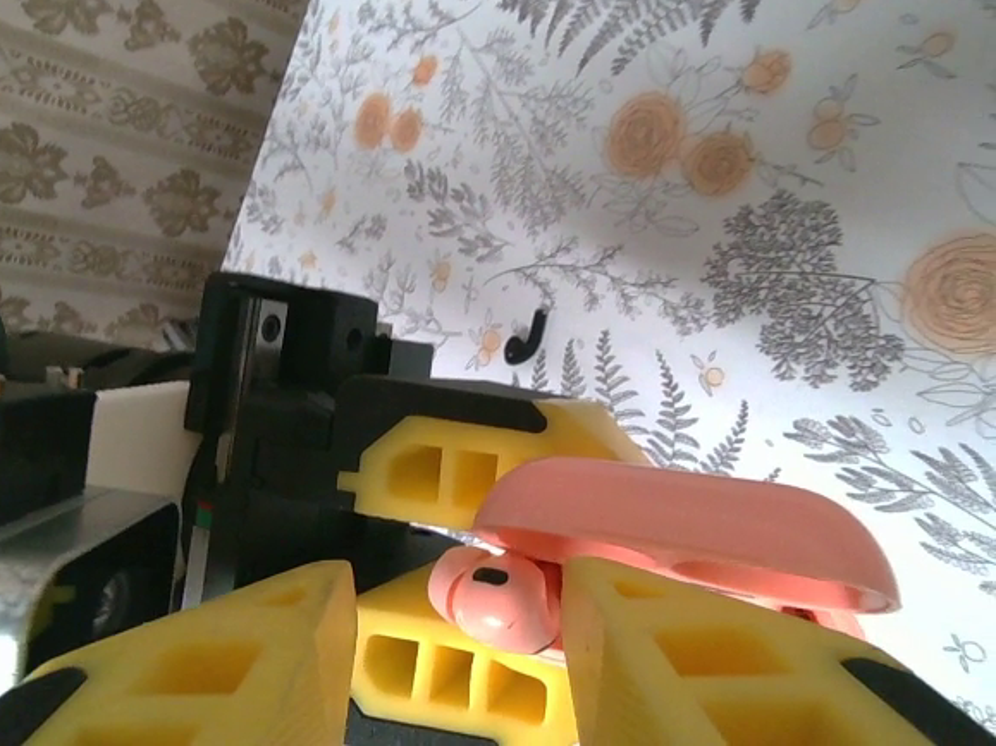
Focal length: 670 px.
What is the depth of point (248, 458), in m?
0.138
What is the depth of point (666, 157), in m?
0.303
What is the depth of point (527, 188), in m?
0.359
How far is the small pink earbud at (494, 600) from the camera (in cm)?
10.2
